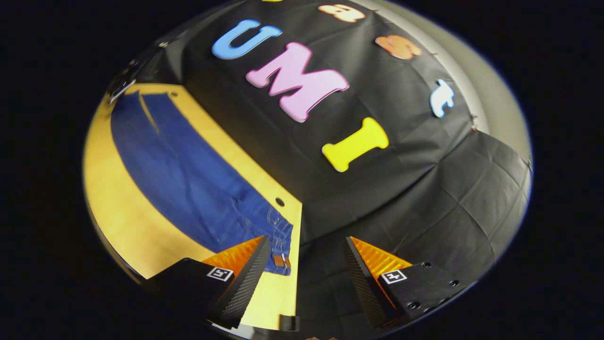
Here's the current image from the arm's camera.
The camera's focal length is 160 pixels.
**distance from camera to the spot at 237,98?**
554 mm.

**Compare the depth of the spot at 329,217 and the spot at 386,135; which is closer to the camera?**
The spot at 386,135.

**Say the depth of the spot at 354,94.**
499 mm.

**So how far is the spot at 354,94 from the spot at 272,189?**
609 mm.

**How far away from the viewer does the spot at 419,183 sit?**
632 mm.

